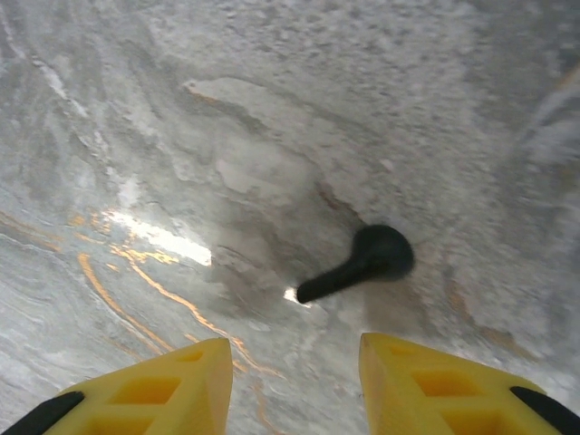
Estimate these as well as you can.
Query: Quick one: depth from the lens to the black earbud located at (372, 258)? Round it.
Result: 9 centimetres.
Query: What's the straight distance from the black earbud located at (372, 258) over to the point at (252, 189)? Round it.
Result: 4 centimetres.
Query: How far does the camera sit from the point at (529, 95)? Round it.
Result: 8 centimetres.
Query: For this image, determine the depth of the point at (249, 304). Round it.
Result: 10 centimetres.
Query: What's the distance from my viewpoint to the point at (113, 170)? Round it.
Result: 9 centimetres.
